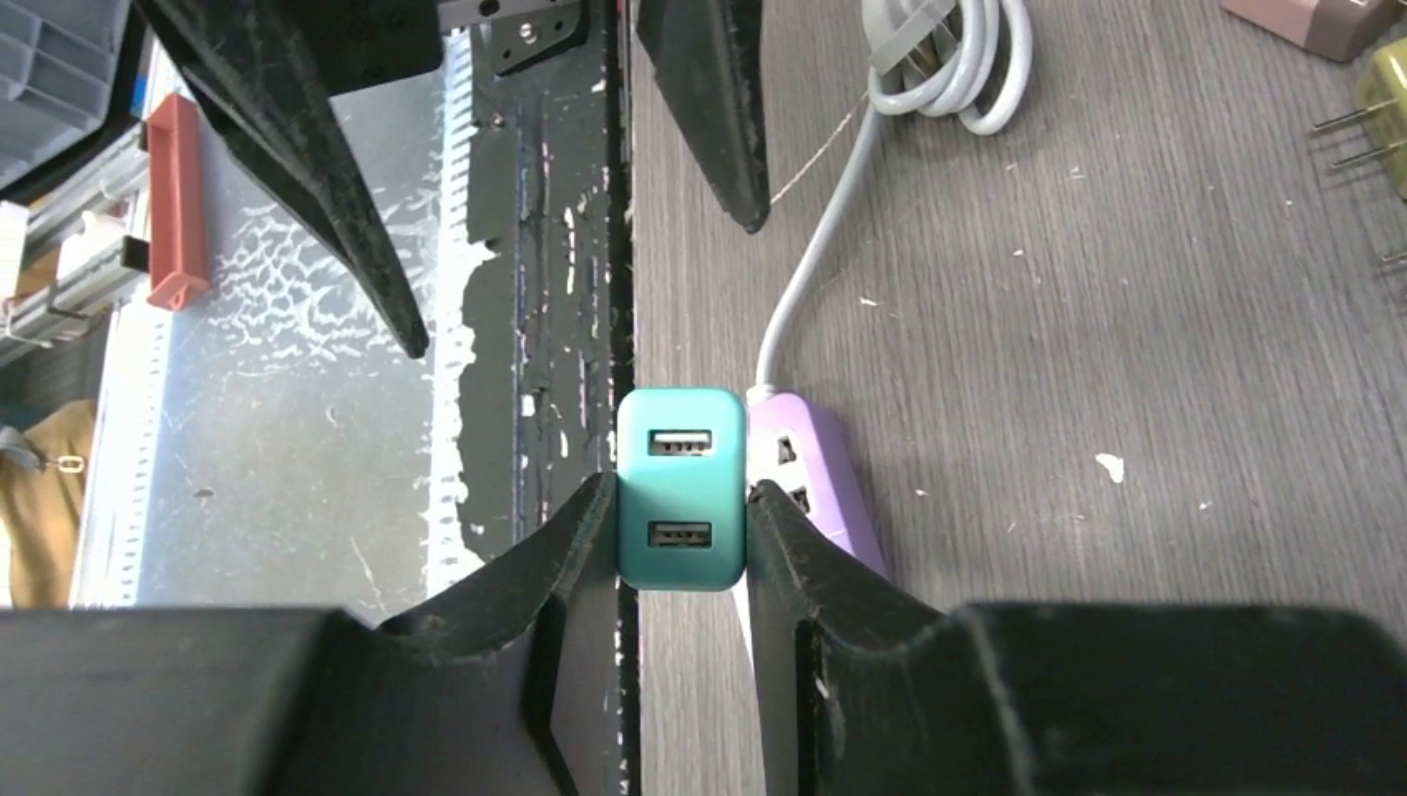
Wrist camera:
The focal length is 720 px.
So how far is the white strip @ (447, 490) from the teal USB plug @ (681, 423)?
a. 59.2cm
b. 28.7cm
b
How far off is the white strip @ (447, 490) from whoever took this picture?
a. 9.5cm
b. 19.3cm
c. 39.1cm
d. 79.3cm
c
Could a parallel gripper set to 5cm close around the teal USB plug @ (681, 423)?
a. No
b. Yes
b
